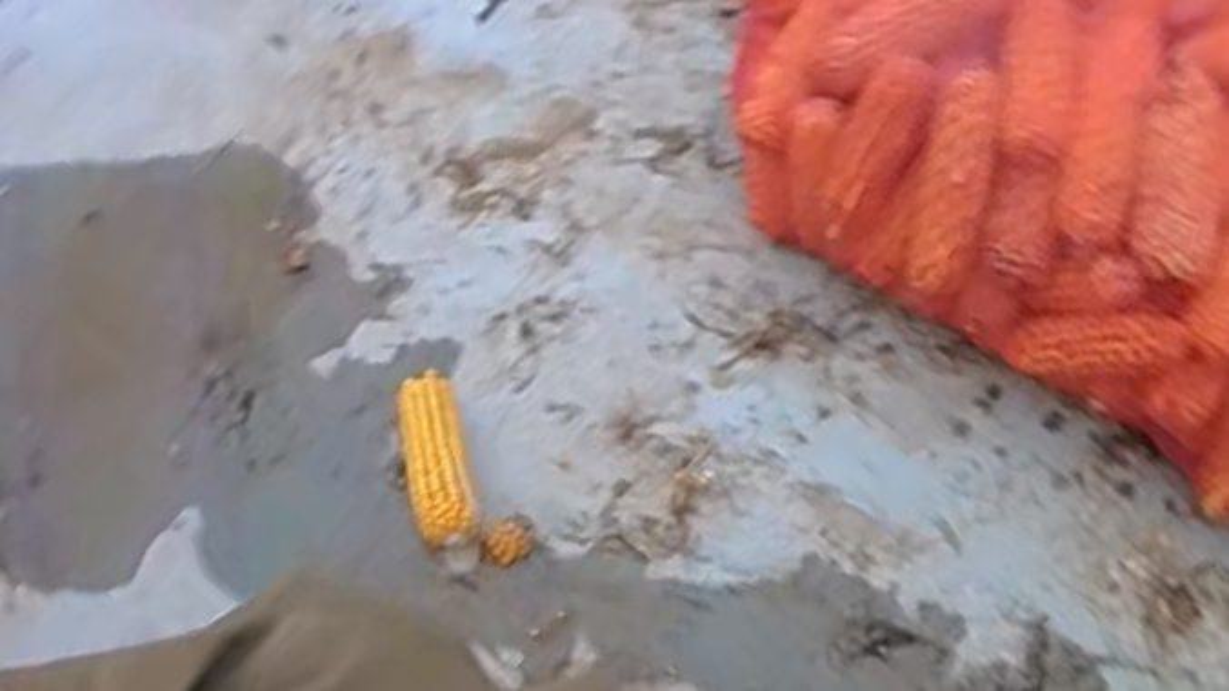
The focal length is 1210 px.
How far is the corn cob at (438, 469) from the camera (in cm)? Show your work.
Edge pixels: (418, 375), (451, 544)
Physical size ≈ 13.5 cm
Size in the image = √((451 − 418)² + (544 − 375)²) = 172 px
Depth = focal length × physical size / size in the image = 1210 × 13.5 / 172 = 95.0 cm
